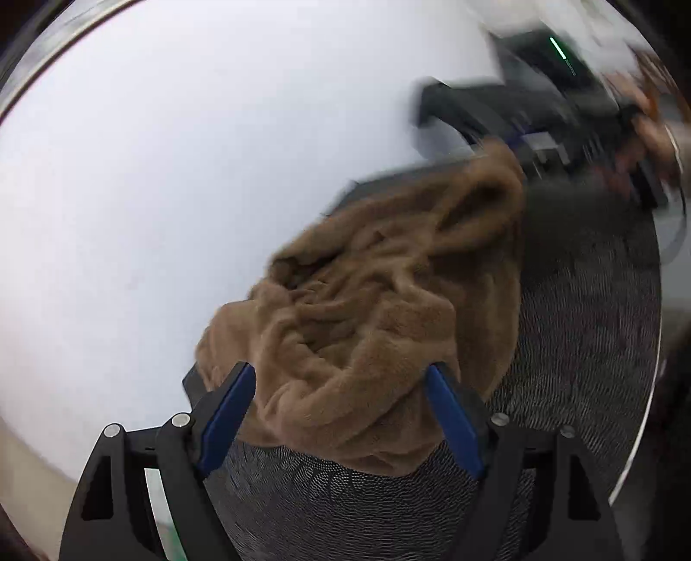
When the spot at pixel (304, 459) and the spot at pixel (493, 436) are compared by camera distance, the farther is the spot at pixel (304, 459).
Going straight from the spot at pixel (252, 502) to the spot at pixel (304, 459) covers 4 inches.
Relative to the camera, the spot at pixel (279, 168) is deeper than the spot at pixel (132, 164) by 9 inches.
The spot at pixel (386, 513) appears at a camera distance of 6 inches.
The distance between the camera and the spot at pixel (149, 199) comes out to 22 inches.
The estimated depth of the spot at pixel (252, 502) from the camera is 10 inches.
From the spot at pixel (493, 436) to the spot at pixel (386, 513) it is 7 inches.
